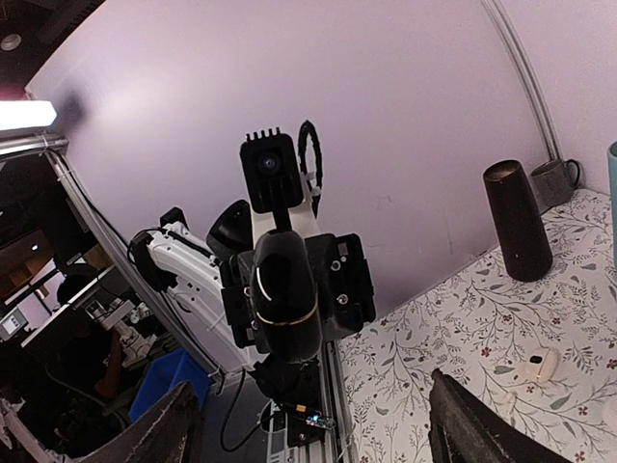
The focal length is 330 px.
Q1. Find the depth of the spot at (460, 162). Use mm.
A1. 668

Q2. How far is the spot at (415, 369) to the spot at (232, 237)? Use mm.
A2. 403

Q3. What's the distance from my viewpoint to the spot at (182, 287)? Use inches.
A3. 18.4

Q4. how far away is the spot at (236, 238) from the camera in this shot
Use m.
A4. 0.292

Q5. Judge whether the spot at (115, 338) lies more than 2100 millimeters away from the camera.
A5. no

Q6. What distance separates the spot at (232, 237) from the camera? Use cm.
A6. 29.1

